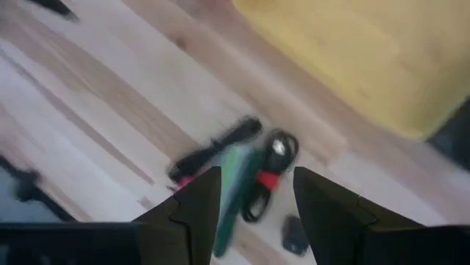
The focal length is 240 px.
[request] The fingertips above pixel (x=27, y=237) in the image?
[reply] Yes.
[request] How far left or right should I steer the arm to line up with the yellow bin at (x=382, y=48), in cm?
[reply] About 17.2 centimeters to the right.
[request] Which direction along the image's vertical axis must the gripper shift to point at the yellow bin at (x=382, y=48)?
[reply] Up in the wrist-cam view.
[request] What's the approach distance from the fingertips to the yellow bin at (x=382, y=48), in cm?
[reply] 21.6 centimeters along the approach axis.
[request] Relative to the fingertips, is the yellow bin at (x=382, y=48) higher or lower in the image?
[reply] In the image, the yellow bin at (x=382, y=48) appears higher than the fingertips.
